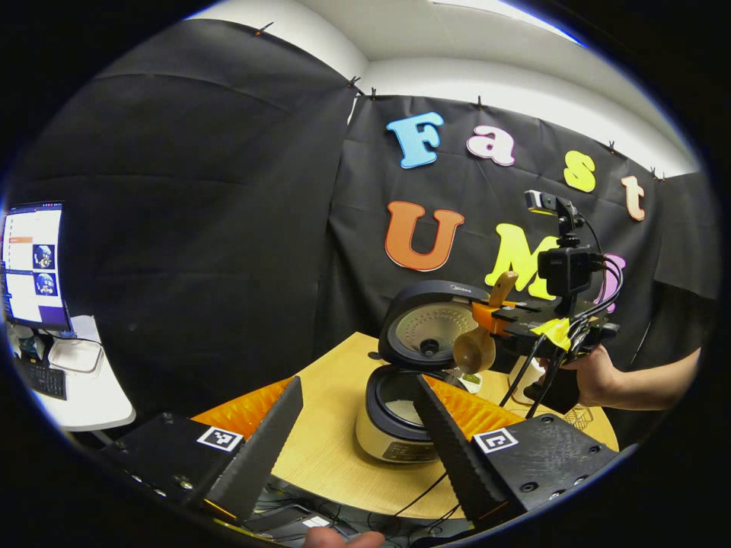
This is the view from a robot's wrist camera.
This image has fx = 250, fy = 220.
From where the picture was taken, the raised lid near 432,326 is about 16.7 in away.
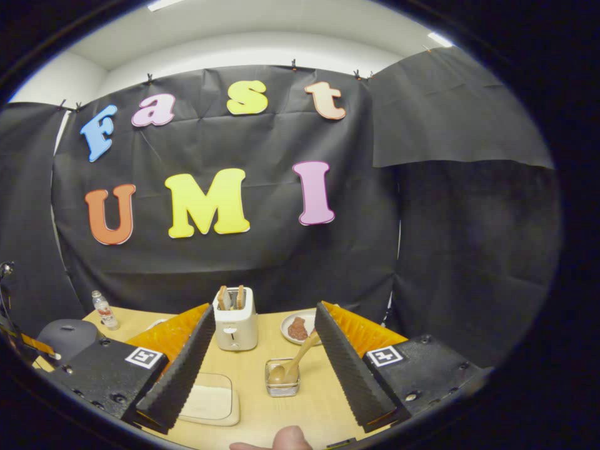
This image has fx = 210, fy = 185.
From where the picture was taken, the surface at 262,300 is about 34.1 in away.
